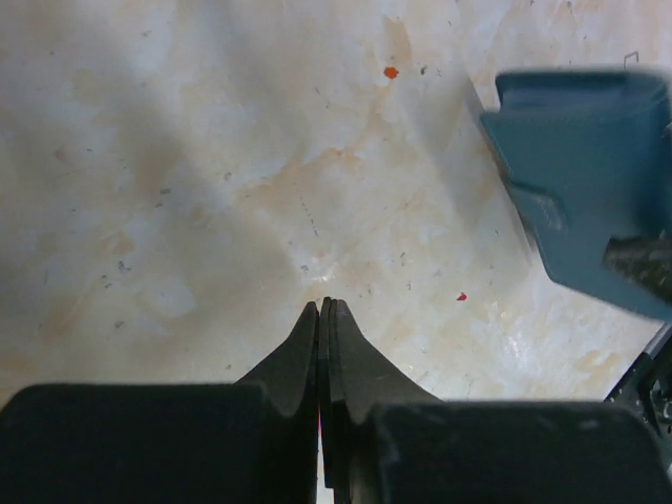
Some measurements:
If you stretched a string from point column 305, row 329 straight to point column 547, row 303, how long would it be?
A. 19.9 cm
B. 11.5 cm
A. 19.9 cm
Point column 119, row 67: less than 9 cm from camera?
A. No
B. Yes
A. No
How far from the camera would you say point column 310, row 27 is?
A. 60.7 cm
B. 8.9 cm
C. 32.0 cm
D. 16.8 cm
D. 16.8 cm
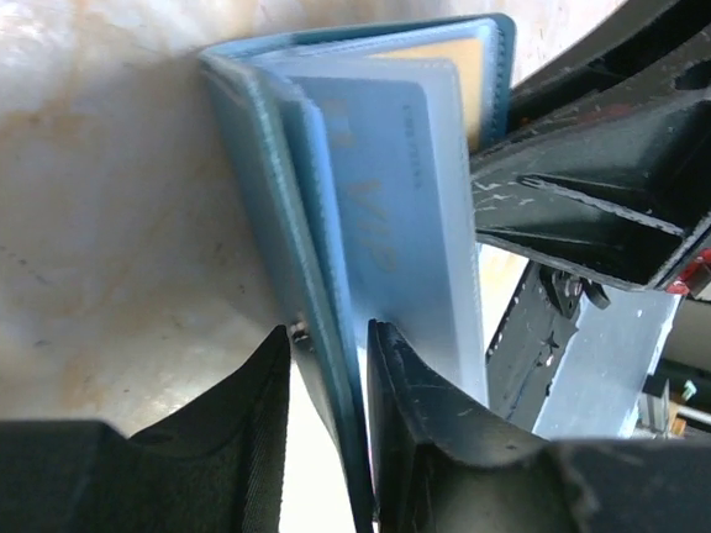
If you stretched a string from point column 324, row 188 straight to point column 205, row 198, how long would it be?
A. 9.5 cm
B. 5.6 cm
B. 5.6 cm
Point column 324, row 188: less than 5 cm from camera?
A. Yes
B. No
B. No
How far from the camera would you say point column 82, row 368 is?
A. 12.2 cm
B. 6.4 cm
A. 12.2 cm
